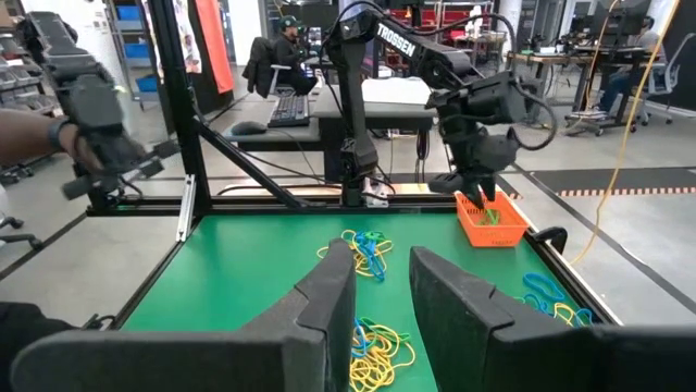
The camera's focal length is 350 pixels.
What's the camera's distance to the spot at pixel (57,210) (feet)? Tell me briefly. Answer: Close to 8.8 ft.
Estimate the camera's range to the spot at pixel (141,50). Use feet. Tell me briefly. Answer: 13.8 ft.
What depth would a depth sensor at the camera report for the spot at pixel (508,239) (feet)? Tell me briefly. Answer: Estimated at 2.3 ft.
Is distance camera to the spot at pixel (606,86) smaller than 5 ft? True or false? Answer: False
Looking at this photo, is the spot at pixel (346,182) farther from the camera than the spot at pixel (393,362)? True or false? Answer: True
In the actual world, the spot at pixel (57,210) is how far from the spot at pixel (346,182) (feet)? Tell me briefly. Answer: Around 9.6 ft.
The spot at pixel (618,17) is how far from the camera (feet)? Tell me briefly. Answer: Roughly 11.2 ft.
Could you work out the distance between the spot at pixel (508,239) and the spot at pixel (606,86) (feet)? Tell me briefly. Answer: Roughly 14.2 ft in a straight line.
